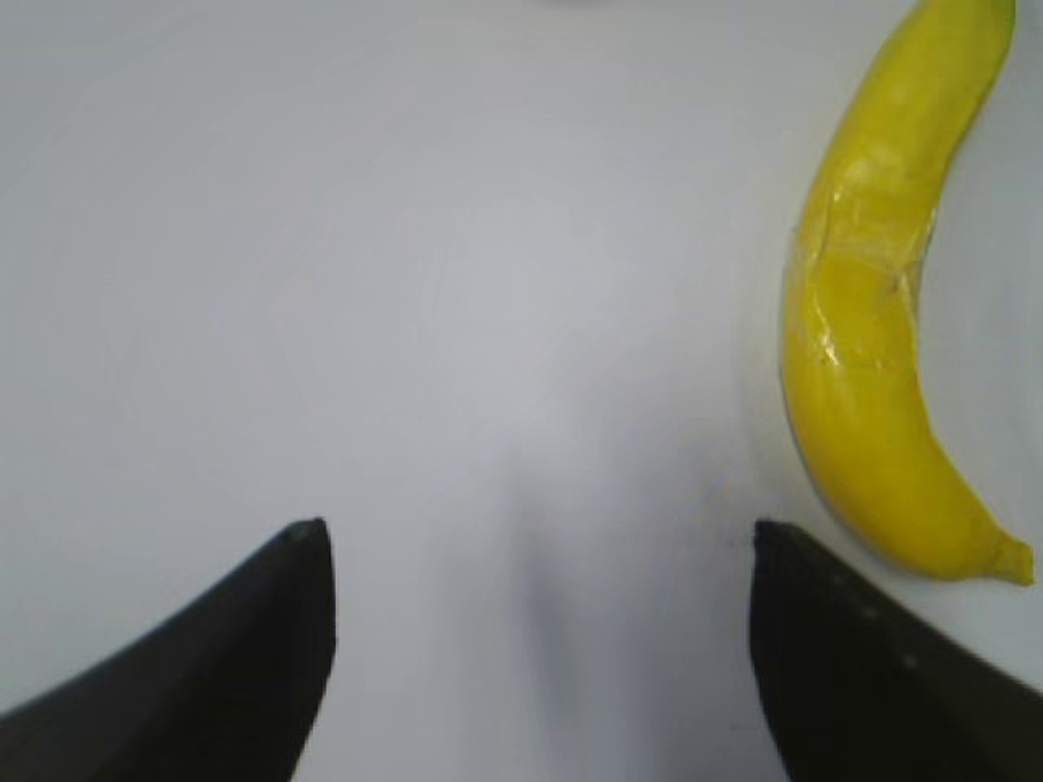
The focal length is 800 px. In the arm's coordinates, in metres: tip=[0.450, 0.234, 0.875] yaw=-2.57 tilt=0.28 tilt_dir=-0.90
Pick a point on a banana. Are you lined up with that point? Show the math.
Banana: at (874, 456)
Going straight down, the gripper lands at: (546, 455)
Gap right in the image ≈ 0.080 m
Gap up in the image ≈ 0.006 m
Image right, in the arm's axes = (cos(yaw), sin(yaw)) = (cos(-2.57), sin(-2.57)) = (-0.841, -0.541)
Image up, in the arm's axes = (-sin(yaw), cos(yaw)) = (0.541, -0.841)
Move = gap right × image right + gap up × image up = 0.080 × (-0.841, -0.541) + 0.006 × (0.541, -0.841) = (-0.064, -0.048) m
Goal = tip + move = (0.450, 0.234) + (-0.064, -0.048) = (0.386, 0.186) m
Distance to move = √((-0.064)² + (-0.048)²) = 0.080 m
Lined up (within 0.02 m)? 0.080 ≥ 0.02, so no
